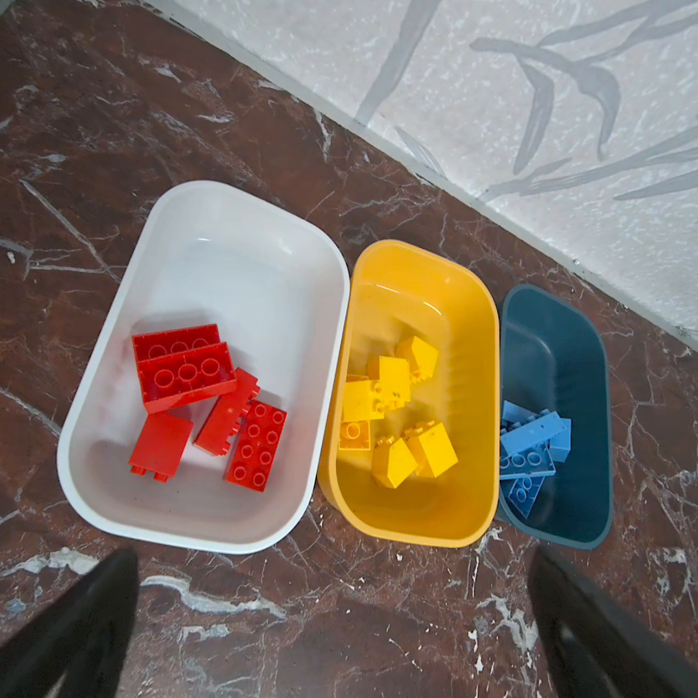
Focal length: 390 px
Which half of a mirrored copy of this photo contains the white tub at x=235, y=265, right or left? Right
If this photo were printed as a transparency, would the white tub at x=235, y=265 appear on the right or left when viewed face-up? Left
